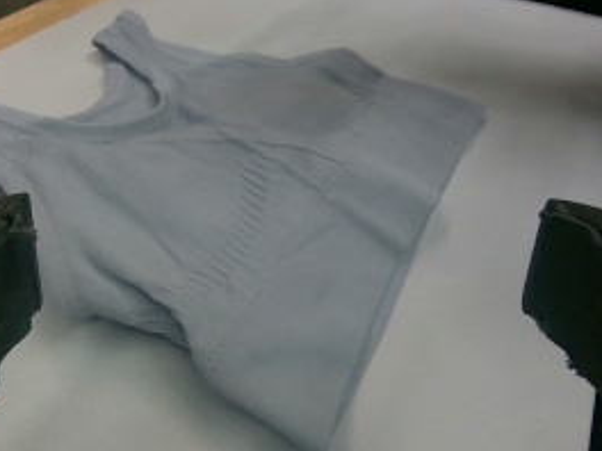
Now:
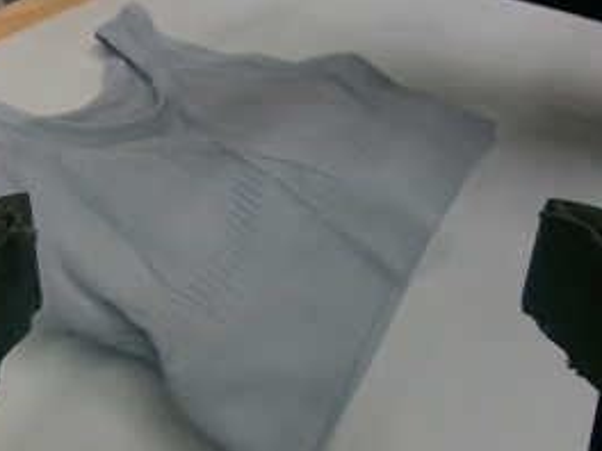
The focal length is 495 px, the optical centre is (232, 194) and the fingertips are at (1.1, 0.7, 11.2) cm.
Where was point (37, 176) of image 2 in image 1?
[51, 171]
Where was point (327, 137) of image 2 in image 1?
[325, 125]
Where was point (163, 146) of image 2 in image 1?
[170, 139]
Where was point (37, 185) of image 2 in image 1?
[51, 180]
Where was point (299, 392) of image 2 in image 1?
[319, 358]
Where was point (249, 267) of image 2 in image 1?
[262, 246]
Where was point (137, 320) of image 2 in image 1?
[160, 297]
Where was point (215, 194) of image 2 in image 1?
[224, 180]
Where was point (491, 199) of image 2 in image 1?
[487, 176]
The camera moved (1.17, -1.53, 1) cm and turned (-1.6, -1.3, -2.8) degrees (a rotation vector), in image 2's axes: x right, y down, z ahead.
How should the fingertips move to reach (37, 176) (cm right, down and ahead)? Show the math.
Match in image 1: (51, 171)
Lens distortion: small
With the camera's turn undone = (51, 171) rotated by (1.6, 1.3, 2.8) degrees = (65, 149)
Parallax in x = 65 − 37 = 28 px
Pixels from centre = 65 − 232 = -167 px
Depth = (focal length × move right − pixels from centre × move ahead) ÷ parallax = (495 × 1.17 − (-167) × 1) ÷ 28 = (579.15 − (-167)) ÷ 28 = 746.15 ÷ 28 = 26.6 cm
Right of the camera = (x − centre x) × depth ÷ focal length = (37 − 232) × 26.6 ÷ 495 = -10.5 cm
Down from the camera = (y − centre y) × depth ÷ focal length = (176 − 194) × 26.6 ÷ 495 = -1.0 cm
Offset = (right, down, depth) − fingertips = (-10.5, -1.0, 26.6) − (1.1, 0.7, 11.2) = (-11.6, -1.7, 15.4) cm
If I closed now, would that point be between the fingertips? no
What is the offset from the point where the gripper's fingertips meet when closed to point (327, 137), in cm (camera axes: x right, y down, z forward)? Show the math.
Match in image 1: (325, 125)
Lens distortion: small
With the camera's turn undone = (325, 125) rotated by (1.6, 1.3, 2.8) degrees = (341, 115)
Parallax in y = 115 − 137 = -22 px
Pixels from centre = 115 − 194 = -79 px
Depth = (focal length × move down − pixels from centre × move ahead) ÷ parallax = (495 × (-1.53) − (-79) × 1) ÷ (-22) = (-757.35 − (-79)) ÷ (-22) = -678.35 ÷ (-22) = 30.8 cm
Right of the camera = (x − centre x) × depth ÷ focal length = (327 − 232) × 30.8 ÷ 495 = 5.9 cm
Down from the camera = (y − centre y) × depth ÷ focal length = (137 − 194) × 30.8 ÷ 495 = -3.5 cm
Offset = (right, down, depth) − fingertips = (5.9, -3.5, 30.8) − (1.1, 0.7, 11.2) = (4.8, -4.2, 19.6) cm
If I closed now, would that point be between the fingertips? no
